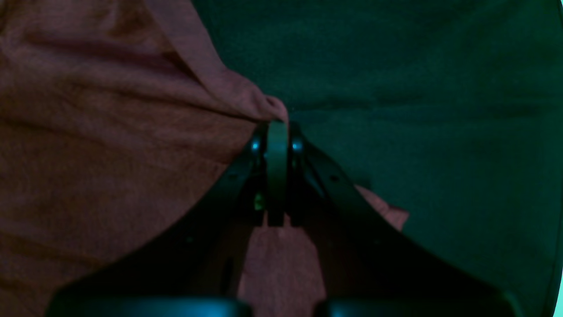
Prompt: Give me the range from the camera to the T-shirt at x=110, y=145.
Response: Maybe 144 mm.

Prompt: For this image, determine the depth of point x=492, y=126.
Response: 182 mm, roughly.

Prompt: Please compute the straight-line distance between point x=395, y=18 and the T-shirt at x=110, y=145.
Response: Roughly 204 mm in a straight line.

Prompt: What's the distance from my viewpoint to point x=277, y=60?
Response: The depth is 162 mm.

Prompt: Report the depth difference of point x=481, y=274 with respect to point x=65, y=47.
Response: 60 mm farther.

